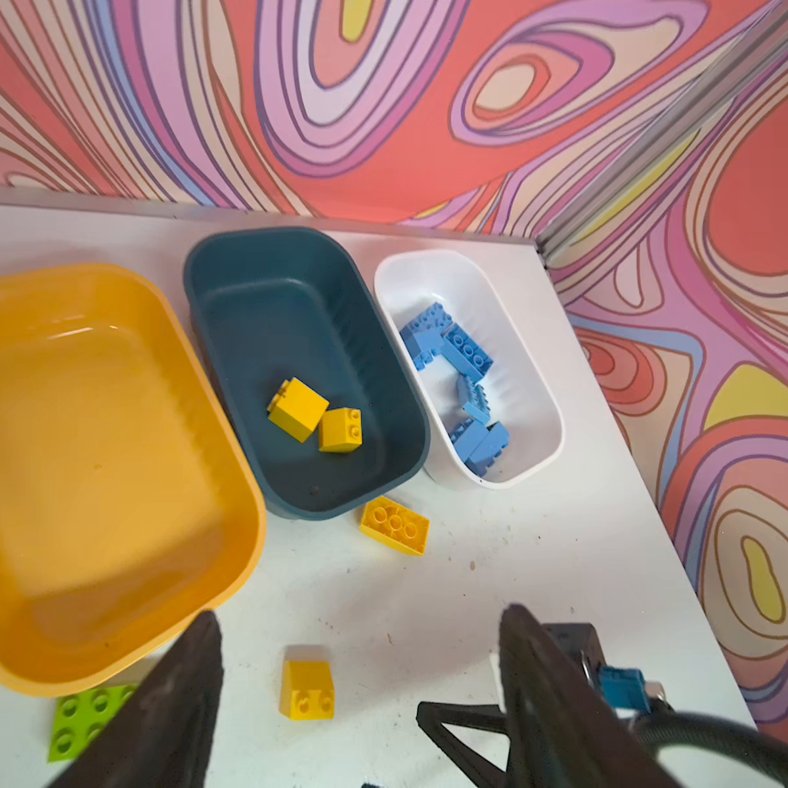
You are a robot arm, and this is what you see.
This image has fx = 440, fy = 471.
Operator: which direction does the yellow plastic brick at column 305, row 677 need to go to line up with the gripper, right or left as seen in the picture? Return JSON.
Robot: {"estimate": "right"}
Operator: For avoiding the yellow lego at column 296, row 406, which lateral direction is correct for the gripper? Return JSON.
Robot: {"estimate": "right"}
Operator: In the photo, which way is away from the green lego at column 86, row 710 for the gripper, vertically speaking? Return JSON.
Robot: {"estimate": "up"}
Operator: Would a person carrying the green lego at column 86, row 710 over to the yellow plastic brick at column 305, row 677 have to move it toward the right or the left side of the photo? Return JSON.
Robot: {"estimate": "right"}
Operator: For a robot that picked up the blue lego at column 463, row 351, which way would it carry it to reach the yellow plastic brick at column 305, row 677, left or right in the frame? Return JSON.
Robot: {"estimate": "left"}
